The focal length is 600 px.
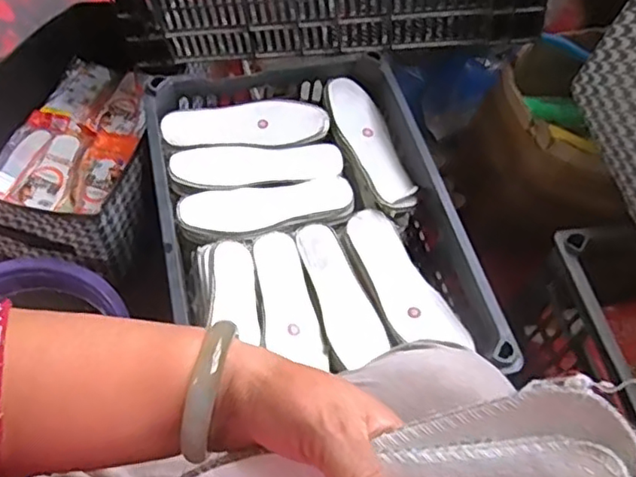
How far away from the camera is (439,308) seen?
0.716 meters

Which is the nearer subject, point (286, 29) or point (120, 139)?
point (286, 29)

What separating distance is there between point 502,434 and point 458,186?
0.841 meters

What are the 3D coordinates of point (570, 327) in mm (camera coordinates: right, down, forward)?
(311, 111, 772)

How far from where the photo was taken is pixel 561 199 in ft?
2.784

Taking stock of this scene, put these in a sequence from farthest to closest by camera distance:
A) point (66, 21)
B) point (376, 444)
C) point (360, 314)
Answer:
point (66, 21) > point (360, 314) > point (376, 444)

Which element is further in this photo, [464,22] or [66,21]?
[66,21]

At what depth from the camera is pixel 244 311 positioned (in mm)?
689

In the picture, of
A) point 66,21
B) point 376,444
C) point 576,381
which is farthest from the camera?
point 66,21

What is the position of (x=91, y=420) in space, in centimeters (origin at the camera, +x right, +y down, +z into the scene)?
(-11.4, 9.1, 29.0)

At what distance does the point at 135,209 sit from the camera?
862mm

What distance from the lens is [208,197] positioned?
77.0cm

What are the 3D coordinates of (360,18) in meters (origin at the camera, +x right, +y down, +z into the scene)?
(0.058, -0.309, 0.844)

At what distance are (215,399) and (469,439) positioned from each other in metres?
0.119

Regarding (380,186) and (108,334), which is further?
(380,186)

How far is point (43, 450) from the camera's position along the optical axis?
296 millimetres

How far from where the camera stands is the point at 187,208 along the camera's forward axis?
0.745 metres

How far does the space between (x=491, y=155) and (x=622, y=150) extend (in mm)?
228

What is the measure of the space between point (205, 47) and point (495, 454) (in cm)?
78.5

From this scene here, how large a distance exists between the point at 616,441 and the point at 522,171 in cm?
66.0

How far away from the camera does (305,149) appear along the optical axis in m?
0.828

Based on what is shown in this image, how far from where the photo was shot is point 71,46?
3.408 ft

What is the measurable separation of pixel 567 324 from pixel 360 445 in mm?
595
